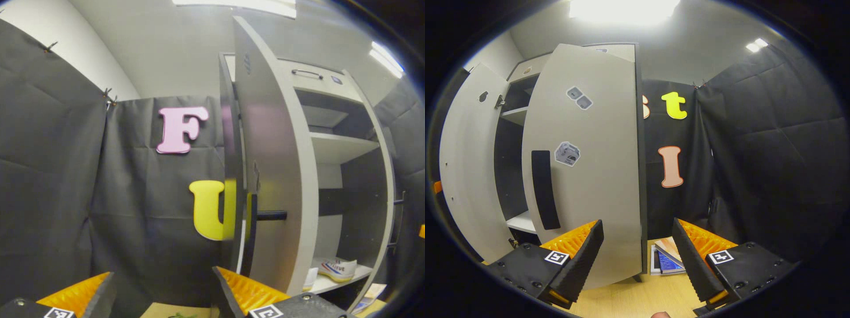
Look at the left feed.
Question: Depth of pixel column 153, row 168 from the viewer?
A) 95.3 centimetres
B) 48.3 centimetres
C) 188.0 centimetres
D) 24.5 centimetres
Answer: A

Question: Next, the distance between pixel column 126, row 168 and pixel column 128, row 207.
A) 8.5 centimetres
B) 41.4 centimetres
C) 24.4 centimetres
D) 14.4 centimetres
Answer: C

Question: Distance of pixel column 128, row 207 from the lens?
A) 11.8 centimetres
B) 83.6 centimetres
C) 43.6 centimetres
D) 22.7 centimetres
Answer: B

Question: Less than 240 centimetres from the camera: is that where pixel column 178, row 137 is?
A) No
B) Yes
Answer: B

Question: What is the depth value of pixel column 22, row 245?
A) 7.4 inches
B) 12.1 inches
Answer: B

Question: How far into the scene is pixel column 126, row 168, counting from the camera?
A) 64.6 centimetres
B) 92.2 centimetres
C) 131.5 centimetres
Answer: B

